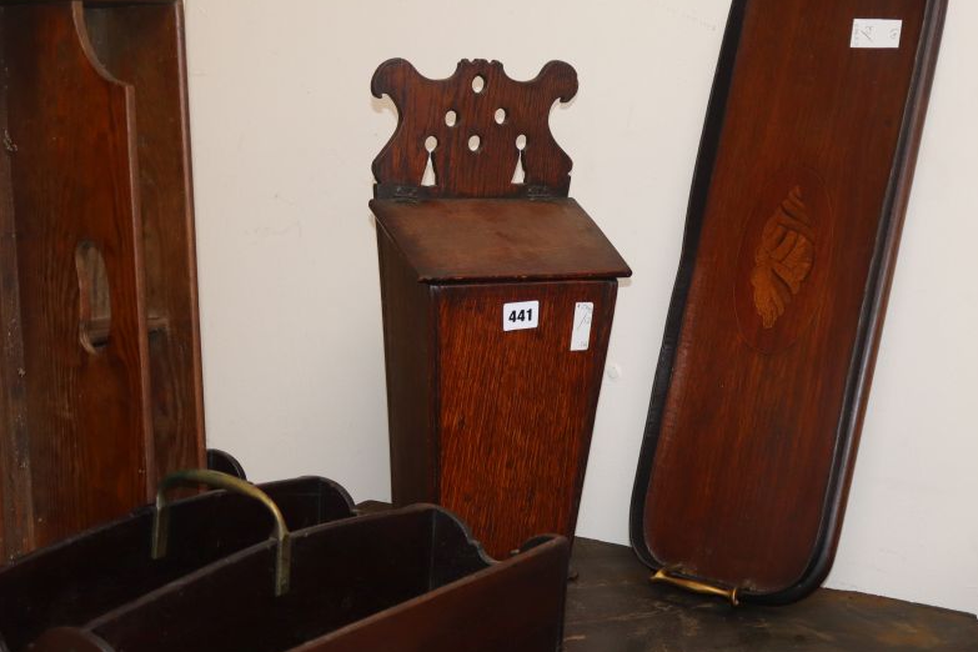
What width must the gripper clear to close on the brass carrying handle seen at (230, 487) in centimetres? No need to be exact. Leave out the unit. 9
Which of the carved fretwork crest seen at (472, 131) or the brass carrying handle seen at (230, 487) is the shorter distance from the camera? brass carrying handle
